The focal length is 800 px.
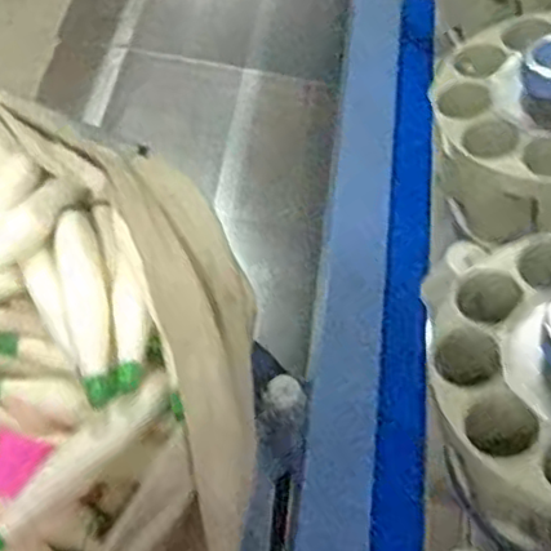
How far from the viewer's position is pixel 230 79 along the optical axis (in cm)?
180.7

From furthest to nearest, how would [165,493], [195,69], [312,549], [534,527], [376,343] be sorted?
[195,69], [376,343], [312,549], [534,527], [165,493]

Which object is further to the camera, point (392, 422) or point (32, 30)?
point (32, 30)

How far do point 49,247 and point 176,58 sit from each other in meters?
1.23

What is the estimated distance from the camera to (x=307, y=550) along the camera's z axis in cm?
116.7

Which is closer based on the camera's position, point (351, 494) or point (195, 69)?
point (351, 494)

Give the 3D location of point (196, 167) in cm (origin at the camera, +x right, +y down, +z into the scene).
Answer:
(-16.9, -23.2, 167.2)

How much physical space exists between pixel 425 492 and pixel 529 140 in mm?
521

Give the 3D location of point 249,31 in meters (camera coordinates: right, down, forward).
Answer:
(-0.063, -0.596, 1.893)

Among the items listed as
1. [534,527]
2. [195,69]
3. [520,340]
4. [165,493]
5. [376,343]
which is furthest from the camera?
[195,69]

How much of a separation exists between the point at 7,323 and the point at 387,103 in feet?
3.37

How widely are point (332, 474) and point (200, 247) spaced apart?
25.60 inches

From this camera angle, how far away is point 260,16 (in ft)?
6.34

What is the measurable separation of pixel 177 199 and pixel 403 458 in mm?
635

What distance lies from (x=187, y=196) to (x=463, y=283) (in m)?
0.27

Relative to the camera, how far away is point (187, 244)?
2.169ft

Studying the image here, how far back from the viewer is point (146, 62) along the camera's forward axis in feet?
5.93

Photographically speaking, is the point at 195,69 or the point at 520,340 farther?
the point at 195,69

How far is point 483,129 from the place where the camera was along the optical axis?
33.03 inches

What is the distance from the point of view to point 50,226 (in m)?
0.70

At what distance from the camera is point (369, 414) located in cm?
122.8

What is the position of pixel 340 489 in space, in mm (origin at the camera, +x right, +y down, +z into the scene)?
(89, 303, 1191)

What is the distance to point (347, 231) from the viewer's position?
1.47 metres
